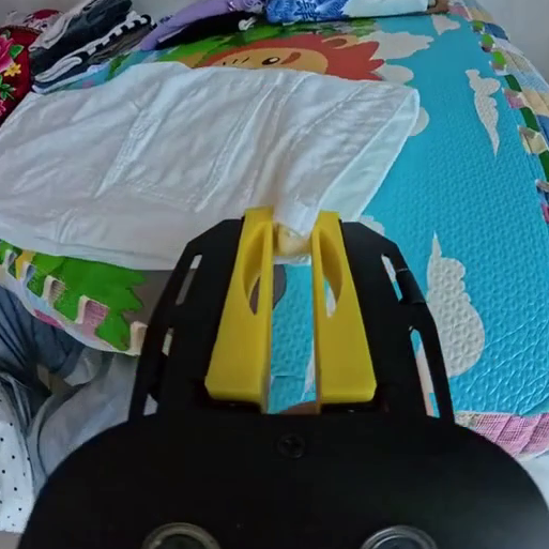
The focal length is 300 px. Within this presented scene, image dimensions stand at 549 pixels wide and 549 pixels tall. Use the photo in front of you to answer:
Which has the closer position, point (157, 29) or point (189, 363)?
point (189, 363)

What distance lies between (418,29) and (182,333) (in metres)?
0.785

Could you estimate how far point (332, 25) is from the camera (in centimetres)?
60.8

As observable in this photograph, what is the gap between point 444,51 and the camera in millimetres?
413

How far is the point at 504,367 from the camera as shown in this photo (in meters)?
0.207

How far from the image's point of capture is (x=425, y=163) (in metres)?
0.311

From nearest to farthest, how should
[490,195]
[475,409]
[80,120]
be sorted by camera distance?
[475,409] → [490,195] → [80,120]

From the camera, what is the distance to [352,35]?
1.747 ft

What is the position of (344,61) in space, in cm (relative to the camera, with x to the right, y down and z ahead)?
(13.2, -40.1, 46.7)

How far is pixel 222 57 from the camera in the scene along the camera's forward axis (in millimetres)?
623

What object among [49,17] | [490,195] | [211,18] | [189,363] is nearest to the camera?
[189,363]

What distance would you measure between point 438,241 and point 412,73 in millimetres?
341

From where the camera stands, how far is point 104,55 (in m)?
0.867

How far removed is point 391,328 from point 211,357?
0.045m

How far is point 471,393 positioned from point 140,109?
2.059ft

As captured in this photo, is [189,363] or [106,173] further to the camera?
[106,173]

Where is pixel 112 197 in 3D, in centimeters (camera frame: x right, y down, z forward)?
(-22.8, -9.9, 37.9)

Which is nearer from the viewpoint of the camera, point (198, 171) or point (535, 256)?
point (535, 256)

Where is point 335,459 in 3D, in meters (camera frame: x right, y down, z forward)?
(0.010, 0.034, 0.050)

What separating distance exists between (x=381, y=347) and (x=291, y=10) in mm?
922

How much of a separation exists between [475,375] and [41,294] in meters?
0.529

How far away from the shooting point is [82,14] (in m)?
0.717

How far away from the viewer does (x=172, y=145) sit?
39.1 centimetres
